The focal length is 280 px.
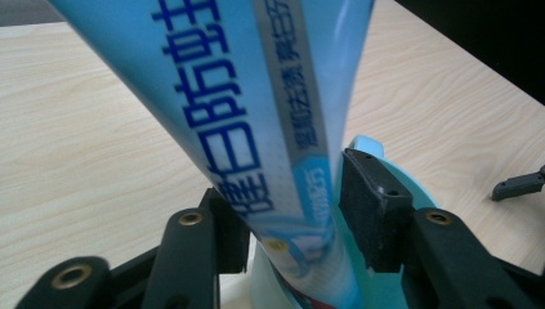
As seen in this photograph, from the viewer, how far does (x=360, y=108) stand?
32.5 cm

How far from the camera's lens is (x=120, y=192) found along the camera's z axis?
0.681ft

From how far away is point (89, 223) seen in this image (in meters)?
0.190

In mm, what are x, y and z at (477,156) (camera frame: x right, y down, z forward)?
(235, 2, 319)

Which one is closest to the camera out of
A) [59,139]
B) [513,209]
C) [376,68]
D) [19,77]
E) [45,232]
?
[45,232]

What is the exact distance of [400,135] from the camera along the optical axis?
0.312m

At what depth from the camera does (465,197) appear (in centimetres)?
27.7

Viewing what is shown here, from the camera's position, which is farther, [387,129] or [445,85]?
[445,85]

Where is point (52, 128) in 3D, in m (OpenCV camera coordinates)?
(-0.181, -0.022, 0.227)

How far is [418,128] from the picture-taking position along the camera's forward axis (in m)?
0.327

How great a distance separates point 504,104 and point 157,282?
50.5 cm

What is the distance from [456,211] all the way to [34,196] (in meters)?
0.350

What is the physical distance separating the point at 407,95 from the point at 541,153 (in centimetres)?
17.6

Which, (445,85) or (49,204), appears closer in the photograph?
(49,204)

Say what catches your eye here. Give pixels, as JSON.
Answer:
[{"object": "cup", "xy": [387, 289]}, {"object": "toothpaste tube", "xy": [257, 129]}]

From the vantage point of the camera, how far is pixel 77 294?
5.0cm

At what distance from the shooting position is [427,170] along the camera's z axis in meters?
0.288

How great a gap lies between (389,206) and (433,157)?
0.890 ft
